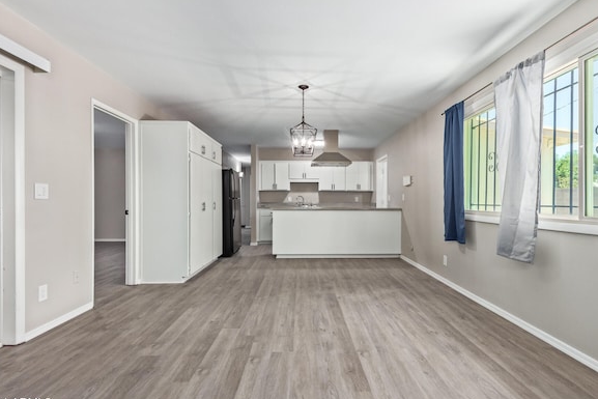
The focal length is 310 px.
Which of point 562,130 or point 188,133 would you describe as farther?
point 188,133

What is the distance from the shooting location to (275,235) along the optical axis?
5.62 metres

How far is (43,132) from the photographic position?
2.58m

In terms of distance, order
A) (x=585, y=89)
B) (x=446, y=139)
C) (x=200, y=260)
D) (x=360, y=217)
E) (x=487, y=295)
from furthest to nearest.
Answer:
(x=360, y=217) → (x=200, y=260) → (x=446, y=139) → (x=487, y=295) → (x=585, y=89)

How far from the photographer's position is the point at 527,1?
208 centimetres

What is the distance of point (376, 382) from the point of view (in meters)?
1.76

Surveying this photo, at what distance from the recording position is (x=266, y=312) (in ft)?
9.62

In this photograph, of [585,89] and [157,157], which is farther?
[157,157]

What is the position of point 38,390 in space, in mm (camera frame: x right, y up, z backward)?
(-1454, -1069, -1768)

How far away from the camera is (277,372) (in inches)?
74.4

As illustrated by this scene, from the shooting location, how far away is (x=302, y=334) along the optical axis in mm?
2431

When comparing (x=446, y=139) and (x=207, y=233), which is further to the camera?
(x=207, y=233)

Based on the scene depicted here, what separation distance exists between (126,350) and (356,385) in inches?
63.4

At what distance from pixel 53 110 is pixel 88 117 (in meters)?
0.43

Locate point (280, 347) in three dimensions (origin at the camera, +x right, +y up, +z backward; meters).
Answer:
(-0.13, -1.07, -2.21)

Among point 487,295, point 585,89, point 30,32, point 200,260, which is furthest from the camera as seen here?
point 200,260

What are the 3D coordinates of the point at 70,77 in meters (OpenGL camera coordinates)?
(-2.08, 1.12, -2.90)

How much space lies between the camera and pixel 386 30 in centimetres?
250

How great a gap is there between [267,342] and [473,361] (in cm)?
142

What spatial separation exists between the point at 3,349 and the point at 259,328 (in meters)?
1.81

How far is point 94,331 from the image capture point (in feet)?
8.39

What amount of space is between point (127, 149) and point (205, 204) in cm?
131

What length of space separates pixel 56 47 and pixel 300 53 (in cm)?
211
